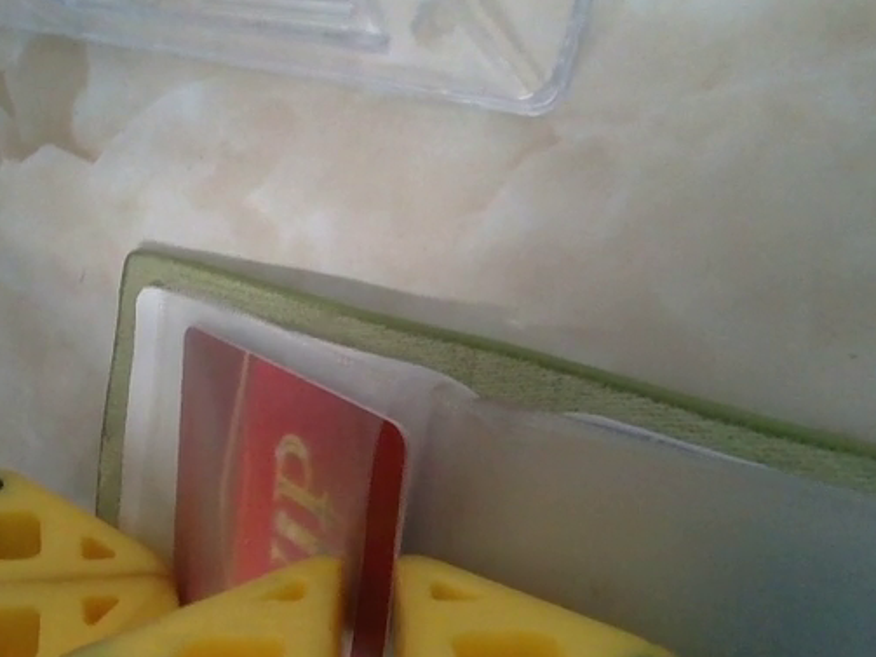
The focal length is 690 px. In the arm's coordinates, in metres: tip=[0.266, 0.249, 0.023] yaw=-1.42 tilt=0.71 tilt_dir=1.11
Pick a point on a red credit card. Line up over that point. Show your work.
Red credit card: pixel (289, 471)
Spot straight below the gripper: (415, 561)
Error right in the picture ≈ -0.018 m
Error up in the picture ≈ 0.014 m
Picture right, in the arm's axes = (cos(yaw), sin(yaw)) = (cos(-1.42), sin(-1.42)) = (0.150, -0.989)
Picture up, in the arm's axes = (-sin(yaw), cos(yaw)) = (0.989, 0.150)
Move = error right × picture right + error up × picture up = -0.018 × (0.150, -0.989) + 0.014 × (0.989, 0.150) = (0.011, 0.020) m
New position = tip + move = (0.266, 0.249) + (0.011, 0.020) = (0.277, 0.269) m
Length of the move = √(0.011² + 0.020²) = 0.023 m
Lined up before the move (within 0.02 m)? 0.023 ≥ 0.02, so no
